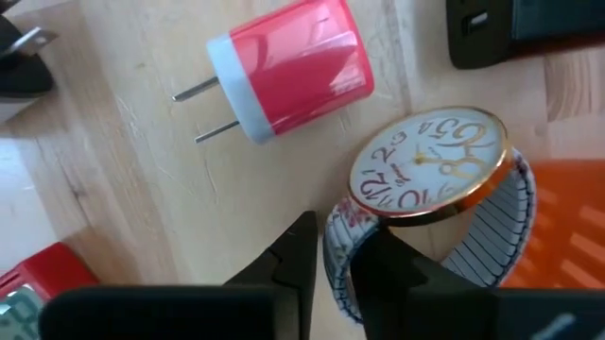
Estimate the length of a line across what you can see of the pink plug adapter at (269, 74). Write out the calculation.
Actual size: about 2.6 cm
Edge pixels: (247, 23), (294, 128)
Size in pixels = sqrt((294 - 247)^2 + (128 - 23)^2) = 115 px
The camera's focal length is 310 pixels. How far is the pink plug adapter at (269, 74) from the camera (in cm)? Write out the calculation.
Distance from the camera = focal length * actual size / size in pixels = 310 * 2.6 / 115 = 7.0 cm
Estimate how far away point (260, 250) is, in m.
0.110
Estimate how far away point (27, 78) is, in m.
0.088
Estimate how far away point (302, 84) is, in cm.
7.0
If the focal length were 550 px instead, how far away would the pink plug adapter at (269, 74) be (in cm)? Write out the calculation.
Distance from the camera = focal length * actual size / size in pixels = 550 * 2.6 / 115 = 12.4 cm
